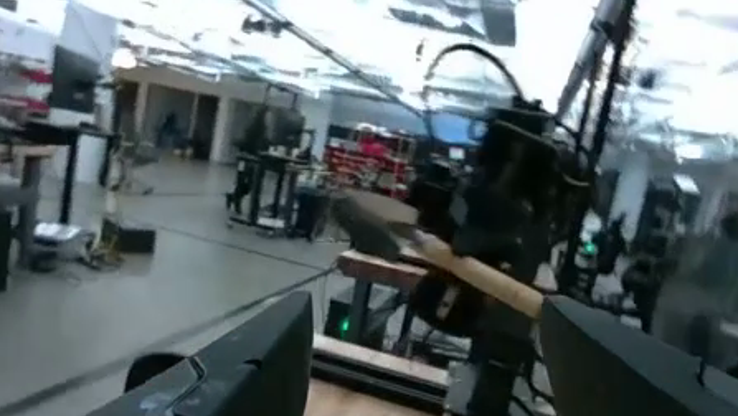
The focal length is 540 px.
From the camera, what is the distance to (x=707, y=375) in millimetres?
69

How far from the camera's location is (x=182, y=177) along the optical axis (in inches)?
197.14

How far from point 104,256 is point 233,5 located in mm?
2487

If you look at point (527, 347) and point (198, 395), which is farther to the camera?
point (527, 347)

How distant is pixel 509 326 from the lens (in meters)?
0.737

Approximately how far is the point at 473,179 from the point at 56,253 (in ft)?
12.910

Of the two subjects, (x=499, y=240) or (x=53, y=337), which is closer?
(x=499, y=240)

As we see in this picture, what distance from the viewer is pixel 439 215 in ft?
1.588

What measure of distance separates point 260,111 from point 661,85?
3.391 m

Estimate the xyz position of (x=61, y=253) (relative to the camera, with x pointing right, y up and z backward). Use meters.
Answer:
(-2.107, -0.316, -3.710)

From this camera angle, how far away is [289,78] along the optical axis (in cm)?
513.3

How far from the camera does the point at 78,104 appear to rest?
13.214ft

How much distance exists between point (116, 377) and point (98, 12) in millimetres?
3180

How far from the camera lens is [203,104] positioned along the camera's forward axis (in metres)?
5.127

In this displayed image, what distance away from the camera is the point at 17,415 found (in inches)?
78.81

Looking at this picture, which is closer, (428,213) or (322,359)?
(428,213)

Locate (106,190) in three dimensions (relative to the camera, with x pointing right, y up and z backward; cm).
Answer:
(-225.5, 14.4, -467.2)

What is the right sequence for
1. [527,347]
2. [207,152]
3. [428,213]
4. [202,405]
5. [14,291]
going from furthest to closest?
[207,152] → [14,291] → [527,347] → [428,213] → [202,405]

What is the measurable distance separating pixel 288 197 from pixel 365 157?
819mm

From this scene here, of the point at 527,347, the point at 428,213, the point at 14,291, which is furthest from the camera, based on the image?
the point at 14,291

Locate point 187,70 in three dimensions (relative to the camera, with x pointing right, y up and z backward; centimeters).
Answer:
(-168.3, 127.5, -508.7)

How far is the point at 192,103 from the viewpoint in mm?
5121

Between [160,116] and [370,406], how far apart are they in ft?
15.590
